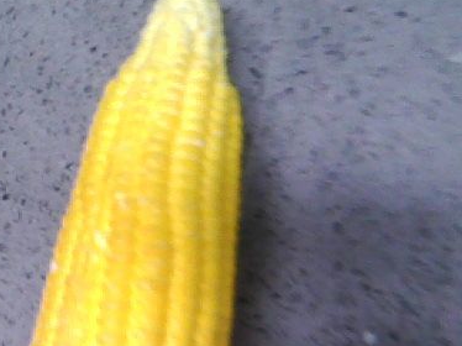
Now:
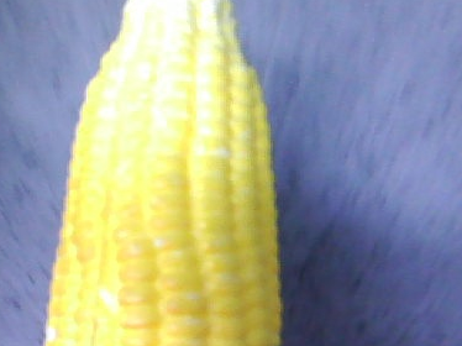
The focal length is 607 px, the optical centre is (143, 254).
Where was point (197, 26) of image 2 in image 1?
moved
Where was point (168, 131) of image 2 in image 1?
moved
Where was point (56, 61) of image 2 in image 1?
out of view
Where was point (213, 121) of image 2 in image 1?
moved
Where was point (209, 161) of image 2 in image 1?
moved
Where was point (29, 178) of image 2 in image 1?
out of view
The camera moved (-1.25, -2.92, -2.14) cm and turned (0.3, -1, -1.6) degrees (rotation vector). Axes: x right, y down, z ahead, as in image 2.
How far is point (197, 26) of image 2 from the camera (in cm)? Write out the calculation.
Match in image 1: it moved, so can't triangulate
Depth by eye: about 11.6 cm
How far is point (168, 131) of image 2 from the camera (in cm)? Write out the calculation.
Match in image 1: it moved, so can't triangulate
Depth by eye: about 10.7 cm
